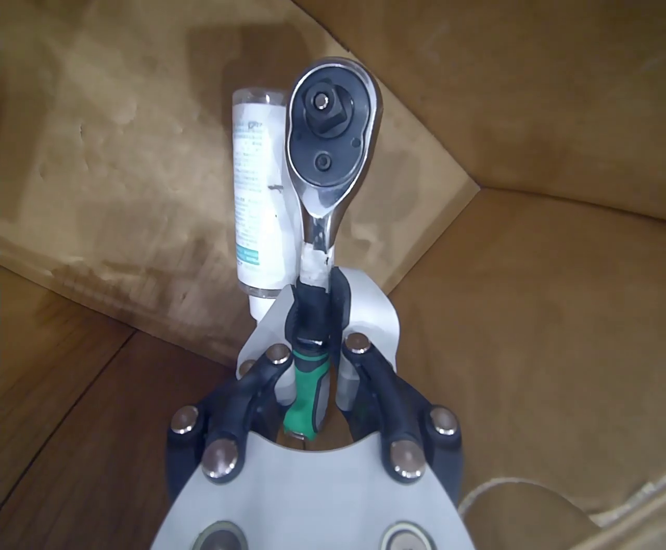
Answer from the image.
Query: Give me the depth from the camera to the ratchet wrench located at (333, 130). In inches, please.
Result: 3.4 in
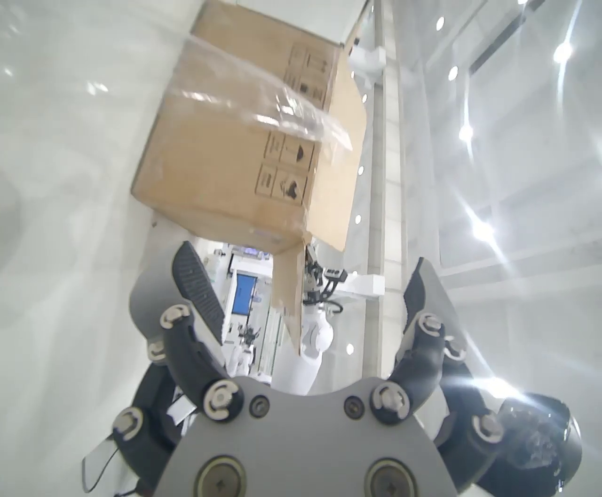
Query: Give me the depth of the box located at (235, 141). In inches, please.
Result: 8.7 in
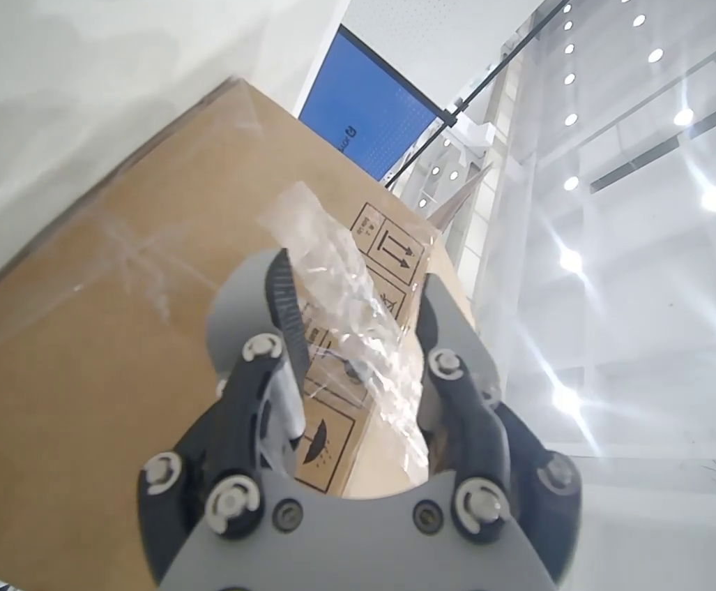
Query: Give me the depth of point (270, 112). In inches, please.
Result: 7.4 in
